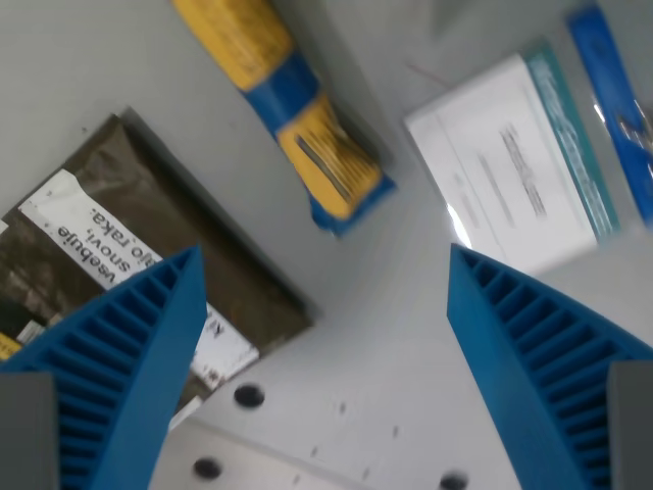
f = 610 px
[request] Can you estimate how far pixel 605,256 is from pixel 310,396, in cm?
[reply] 17.9 centimetres.
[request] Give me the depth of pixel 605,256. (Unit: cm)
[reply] 32.4 centimetres.
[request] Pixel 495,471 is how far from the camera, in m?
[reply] 0.383 metres.
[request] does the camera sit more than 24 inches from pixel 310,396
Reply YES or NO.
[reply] NO.
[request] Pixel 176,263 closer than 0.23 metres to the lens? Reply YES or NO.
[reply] YES.
